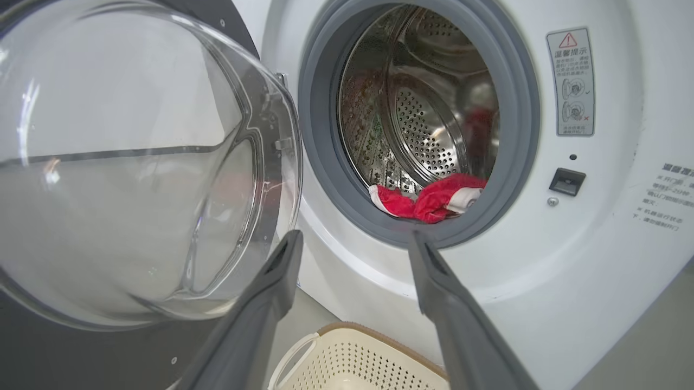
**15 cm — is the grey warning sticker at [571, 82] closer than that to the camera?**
No.

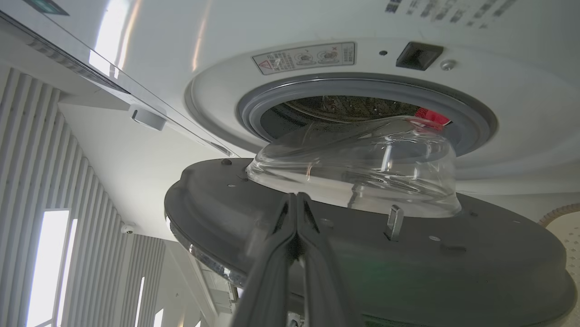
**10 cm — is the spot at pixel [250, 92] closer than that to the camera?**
No.

